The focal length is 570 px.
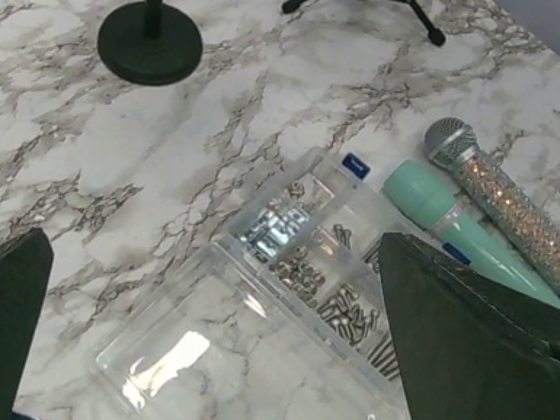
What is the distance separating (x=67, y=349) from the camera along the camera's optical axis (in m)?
0.431

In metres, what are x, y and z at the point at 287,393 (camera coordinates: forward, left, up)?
(0.458, -0.005, -0.144)

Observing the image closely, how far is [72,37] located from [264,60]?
0.206m

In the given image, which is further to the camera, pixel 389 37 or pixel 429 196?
pixel 389 37

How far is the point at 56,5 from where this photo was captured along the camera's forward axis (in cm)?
58.8

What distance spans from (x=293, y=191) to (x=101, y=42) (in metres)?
0.247

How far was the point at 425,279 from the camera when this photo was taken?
0.383 feet

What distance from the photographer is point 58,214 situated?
0.479 meters

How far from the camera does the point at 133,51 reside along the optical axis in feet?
1.840

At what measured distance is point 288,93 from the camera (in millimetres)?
605

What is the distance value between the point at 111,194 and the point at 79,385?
0.165 metres

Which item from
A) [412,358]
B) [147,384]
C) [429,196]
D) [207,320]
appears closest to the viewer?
[412,358]

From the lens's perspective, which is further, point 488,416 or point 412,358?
point 412,358

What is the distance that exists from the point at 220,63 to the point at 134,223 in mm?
212

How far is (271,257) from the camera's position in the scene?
0.500 metres

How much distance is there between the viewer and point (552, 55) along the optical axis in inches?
29.23

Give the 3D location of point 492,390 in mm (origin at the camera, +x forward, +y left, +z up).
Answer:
(89, -32, -27)

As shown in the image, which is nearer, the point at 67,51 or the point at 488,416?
the point at 488,416

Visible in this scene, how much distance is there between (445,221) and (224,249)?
20.3cm

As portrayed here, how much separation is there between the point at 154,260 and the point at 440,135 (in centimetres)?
30.5

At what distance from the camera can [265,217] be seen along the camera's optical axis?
20.33 inches

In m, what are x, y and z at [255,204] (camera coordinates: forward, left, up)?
(0.523, 0.023, 0.006)

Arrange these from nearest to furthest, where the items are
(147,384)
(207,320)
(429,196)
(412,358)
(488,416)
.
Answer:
(488,416) < (412,358) < (147,384) < (207,320) < (429,196)
